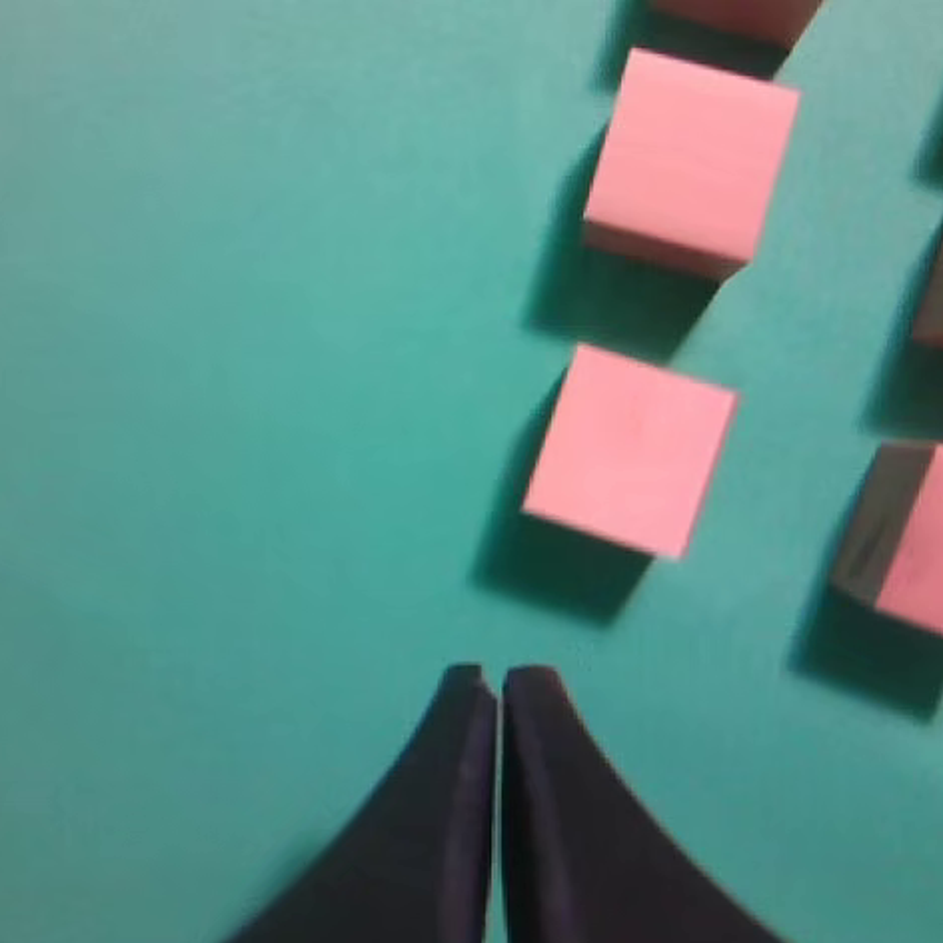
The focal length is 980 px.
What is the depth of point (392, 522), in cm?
20.2
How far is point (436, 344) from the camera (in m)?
0.200
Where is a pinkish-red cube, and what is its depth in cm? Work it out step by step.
Position in the image: (694, 144)
Opposite edges: (661, 263), (716, 71)
Apparent span = √((716 − 661)² + (263 − 71)²) = 200 px
True span ≈ 3.5 cm
Depth = focal length × true span / apparent span = 980 × 3.5 / 200 = 17.1 cm
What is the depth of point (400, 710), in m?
0.203
